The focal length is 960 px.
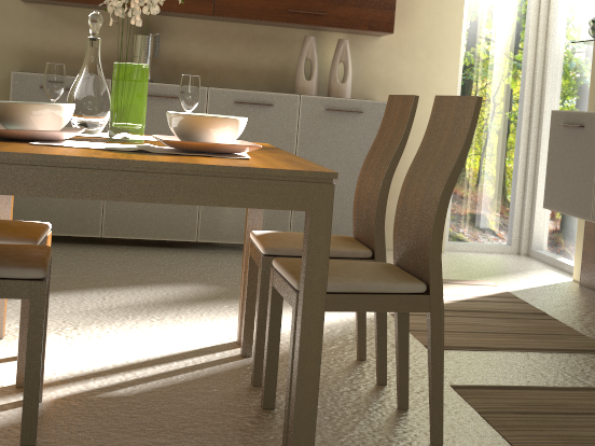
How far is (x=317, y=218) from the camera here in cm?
241

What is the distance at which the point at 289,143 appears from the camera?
6049 mm

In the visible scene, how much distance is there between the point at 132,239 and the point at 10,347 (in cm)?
274

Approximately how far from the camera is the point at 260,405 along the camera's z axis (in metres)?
3.07

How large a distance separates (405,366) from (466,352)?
88cm

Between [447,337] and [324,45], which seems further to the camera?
[324,45]

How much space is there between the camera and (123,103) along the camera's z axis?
3.03 meters

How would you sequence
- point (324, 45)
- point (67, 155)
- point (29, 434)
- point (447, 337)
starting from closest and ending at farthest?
point (67, 155), point (29, 434), point (447, 337), point (324, 45)

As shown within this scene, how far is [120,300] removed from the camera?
4462 mm

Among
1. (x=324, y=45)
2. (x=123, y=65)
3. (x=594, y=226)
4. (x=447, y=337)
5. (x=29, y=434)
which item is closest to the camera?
(x=29, y=434)

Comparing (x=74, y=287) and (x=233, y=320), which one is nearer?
(x=233, y=320)

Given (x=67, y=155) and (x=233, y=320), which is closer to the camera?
(x=67, y=155)

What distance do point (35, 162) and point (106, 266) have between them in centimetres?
303

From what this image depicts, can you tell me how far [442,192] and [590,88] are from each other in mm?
3398

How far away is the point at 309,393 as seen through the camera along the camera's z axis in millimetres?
2464

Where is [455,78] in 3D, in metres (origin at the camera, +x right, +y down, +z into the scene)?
(1.09, -1.00, 6.51)

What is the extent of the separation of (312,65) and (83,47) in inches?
57.3

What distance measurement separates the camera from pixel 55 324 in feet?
12.9

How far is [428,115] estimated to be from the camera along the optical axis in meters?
6.52

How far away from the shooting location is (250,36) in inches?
246

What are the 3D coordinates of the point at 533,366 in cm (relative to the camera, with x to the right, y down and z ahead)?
(92, 56, 375)

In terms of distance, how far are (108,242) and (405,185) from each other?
11.2 ft

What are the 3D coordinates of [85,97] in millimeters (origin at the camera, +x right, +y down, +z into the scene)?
(-726, -433, 3310)
